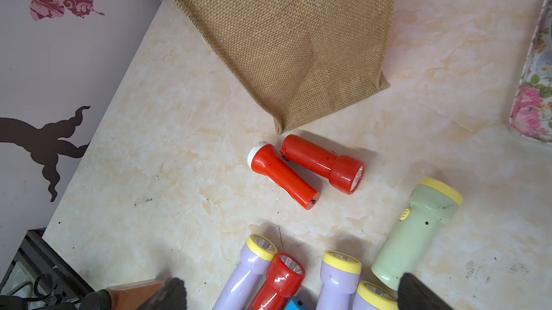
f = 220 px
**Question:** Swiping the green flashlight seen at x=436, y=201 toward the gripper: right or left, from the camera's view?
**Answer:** left

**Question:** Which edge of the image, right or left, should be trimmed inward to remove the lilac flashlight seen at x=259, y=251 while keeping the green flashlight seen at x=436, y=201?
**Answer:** left

